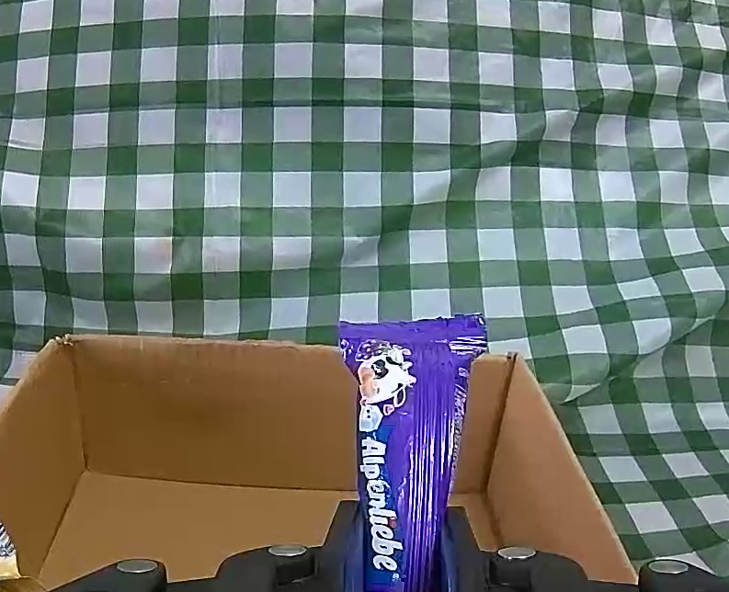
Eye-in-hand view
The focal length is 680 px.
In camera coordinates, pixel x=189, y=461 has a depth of forty-two centimetres.
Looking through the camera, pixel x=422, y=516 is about twelve centimetres away.
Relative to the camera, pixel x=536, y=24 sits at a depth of sixty-one centimetres.
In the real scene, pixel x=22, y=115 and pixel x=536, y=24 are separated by forty-nine centimetres, point to point.
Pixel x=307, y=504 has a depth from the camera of forty-two centimetres.
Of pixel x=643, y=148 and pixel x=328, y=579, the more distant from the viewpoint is pixel x=643, y=148.
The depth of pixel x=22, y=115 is fifty-seven centimetres.
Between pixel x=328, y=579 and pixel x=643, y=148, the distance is sixty-three centimetres.
